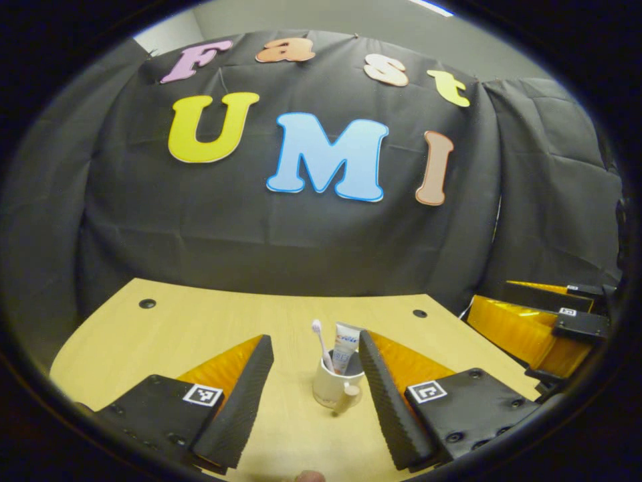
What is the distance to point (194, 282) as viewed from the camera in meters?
0.63

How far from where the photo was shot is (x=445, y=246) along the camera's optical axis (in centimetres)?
72.7

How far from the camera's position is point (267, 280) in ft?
2.20

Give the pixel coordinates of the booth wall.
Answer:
(295, 234)

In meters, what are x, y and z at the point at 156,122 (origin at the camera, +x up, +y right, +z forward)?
(0.461, -0.537, 0.446)

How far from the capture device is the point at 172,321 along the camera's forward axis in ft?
1.50

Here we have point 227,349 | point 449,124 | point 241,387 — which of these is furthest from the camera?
point 449,124

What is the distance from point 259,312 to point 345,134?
67.0 centimetres

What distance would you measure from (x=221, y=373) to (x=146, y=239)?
745mm

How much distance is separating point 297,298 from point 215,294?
0.29m

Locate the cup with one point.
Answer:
(334, 387)

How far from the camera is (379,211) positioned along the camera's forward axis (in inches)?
26.00

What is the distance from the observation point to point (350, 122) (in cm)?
55.3

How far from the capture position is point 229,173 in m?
0.56

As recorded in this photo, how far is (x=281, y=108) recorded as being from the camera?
1.683 feet

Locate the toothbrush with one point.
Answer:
(320, 341)

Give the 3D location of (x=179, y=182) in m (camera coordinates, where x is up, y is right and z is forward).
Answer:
(0.212, -0.434, 0.536)

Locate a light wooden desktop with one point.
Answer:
(194, 328)

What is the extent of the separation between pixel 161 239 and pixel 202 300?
0.27 metres

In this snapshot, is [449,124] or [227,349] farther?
[449,124]

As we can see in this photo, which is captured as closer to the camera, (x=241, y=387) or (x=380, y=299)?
(x=241, y=387)
